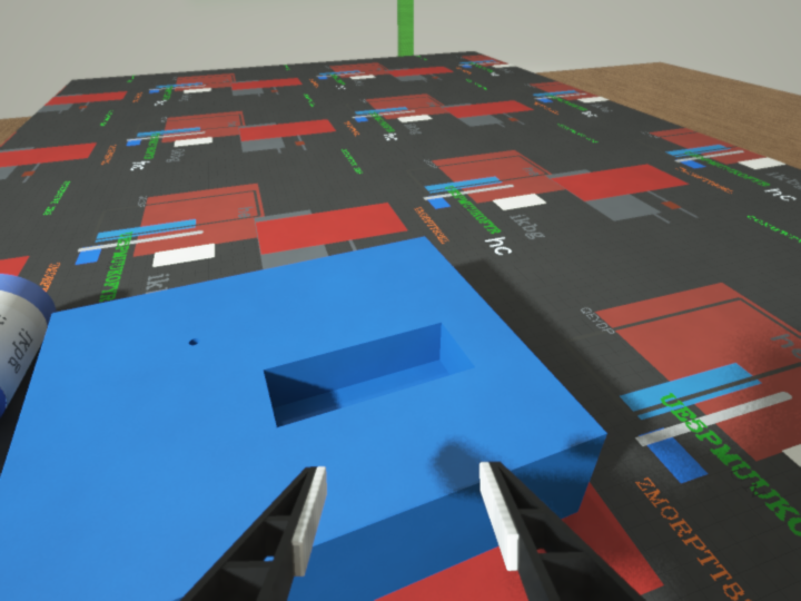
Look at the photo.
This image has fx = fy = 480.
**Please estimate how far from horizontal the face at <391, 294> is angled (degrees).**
about 0 degrees

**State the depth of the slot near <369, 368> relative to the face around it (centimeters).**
about 2.2 cm

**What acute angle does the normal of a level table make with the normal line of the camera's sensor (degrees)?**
about 54 degrees

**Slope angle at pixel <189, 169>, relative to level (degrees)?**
about 0 degrees

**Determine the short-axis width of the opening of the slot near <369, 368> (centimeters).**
about 3.0 cm

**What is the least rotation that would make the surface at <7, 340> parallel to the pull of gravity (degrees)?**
about 26 degrees

